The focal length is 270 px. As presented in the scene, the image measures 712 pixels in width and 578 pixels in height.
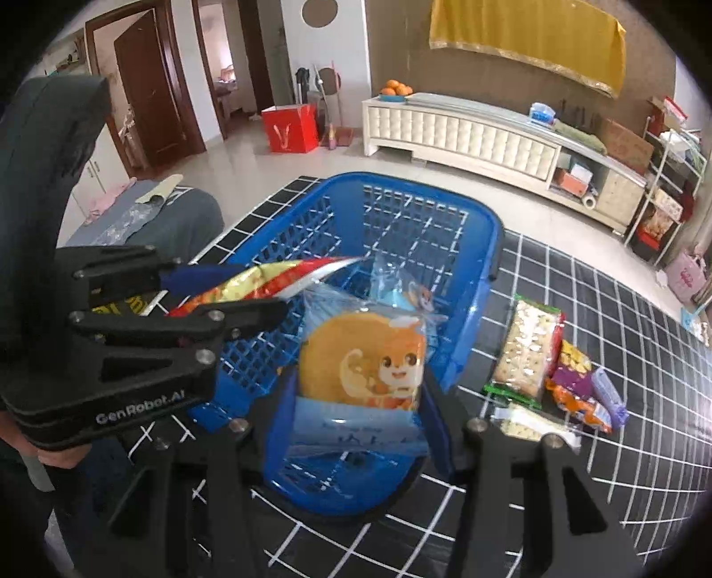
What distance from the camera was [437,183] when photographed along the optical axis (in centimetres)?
132.6

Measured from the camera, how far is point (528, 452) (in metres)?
0.06

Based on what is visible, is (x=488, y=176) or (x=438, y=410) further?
(x=488, y=176)

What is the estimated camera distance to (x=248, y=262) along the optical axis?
0.20 meters

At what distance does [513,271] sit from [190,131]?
3097 mm

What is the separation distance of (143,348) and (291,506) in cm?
8.9

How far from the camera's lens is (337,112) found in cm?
170.7

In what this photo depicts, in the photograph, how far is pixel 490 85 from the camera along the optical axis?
1.10 metres

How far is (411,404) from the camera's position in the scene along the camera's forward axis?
0.09m

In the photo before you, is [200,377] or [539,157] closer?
[200,377]

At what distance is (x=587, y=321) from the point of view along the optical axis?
0.903 ft

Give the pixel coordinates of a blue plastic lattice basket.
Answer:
(471, 262)

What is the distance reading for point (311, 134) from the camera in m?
1.66

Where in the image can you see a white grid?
(627,483)

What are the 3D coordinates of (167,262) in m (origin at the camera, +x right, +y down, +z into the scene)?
(-0.105, -0.022, 0.123)

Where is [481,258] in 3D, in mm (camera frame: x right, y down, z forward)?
(101, -36, 203)

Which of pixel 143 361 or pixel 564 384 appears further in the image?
pixel 564 384

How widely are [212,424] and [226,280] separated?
8.2cm

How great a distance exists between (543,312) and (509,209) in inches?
45.53
